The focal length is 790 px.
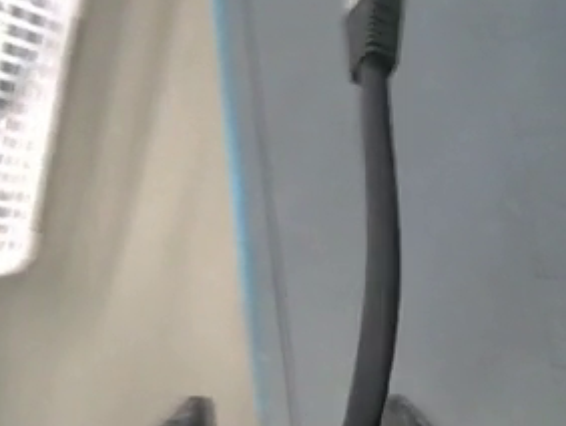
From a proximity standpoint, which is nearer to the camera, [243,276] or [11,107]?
[243,276]

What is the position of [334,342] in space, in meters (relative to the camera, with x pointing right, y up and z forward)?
(0.018, -0.046, 0.274)

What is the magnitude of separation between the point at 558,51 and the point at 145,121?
26.3cm

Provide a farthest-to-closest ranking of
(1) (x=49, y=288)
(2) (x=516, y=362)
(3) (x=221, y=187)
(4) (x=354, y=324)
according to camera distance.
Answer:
(1) (x=49, y=288)
(3) (x=221, y=187)
(4) (x=354, y=324)
(2) (x=516, y=362)

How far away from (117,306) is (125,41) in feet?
0.498

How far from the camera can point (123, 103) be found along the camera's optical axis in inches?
18.17

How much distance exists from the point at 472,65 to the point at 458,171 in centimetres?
3.4

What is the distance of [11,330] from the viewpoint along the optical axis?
0.523 m

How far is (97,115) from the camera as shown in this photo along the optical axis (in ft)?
1.571

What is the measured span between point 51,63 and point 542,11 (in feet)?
1.100

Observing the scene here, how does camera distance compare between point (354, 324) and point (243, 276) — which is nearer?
point (354, 324)

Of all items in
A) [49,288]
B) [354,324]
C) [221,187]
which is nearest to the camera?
[354,324]

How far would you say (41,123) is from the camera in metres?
0.493

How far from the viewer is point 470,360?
0.235 meters

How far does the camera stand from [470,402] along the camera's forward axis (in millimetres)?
233

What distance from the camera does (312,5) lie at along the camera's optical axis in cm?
30.6

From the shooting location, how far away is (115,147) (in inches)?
18.16

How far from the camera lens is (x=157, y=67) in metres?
0.442

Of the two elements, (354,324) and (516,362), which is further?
(354,324)

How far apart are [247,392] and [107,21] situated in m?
0.247

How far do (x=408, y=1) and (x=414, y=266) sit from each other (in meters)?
0.090

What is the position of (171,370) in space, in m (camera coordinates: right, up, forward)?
(-0.057, -0.081, 0.401)

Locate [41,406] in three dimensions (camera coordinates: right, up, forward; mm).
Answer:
(-151, -121, 486)
